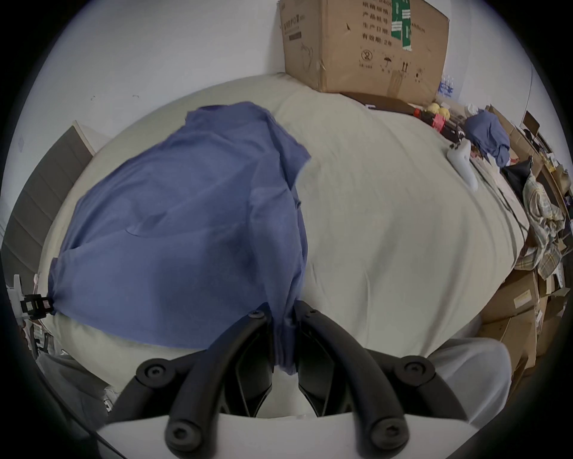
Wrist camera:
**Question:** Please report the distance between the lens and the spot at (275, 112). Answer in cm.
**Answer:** The depth is 30.2 cm.

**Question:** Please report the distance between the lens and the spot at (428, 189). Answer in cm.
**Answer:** That's 17.2 cm.

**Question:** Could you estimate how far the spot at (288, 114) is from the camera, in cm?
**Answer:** Somewhere near 29.0 cm.

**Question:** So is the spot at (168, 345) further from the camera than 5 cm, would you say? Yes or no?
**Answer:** Yes

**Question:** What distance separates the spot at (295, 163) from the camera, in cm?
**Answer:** About 19.0 cm from the camera.

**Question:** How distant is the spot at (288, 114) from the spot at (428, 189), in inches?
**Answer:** About 11.1 in, straight-line.

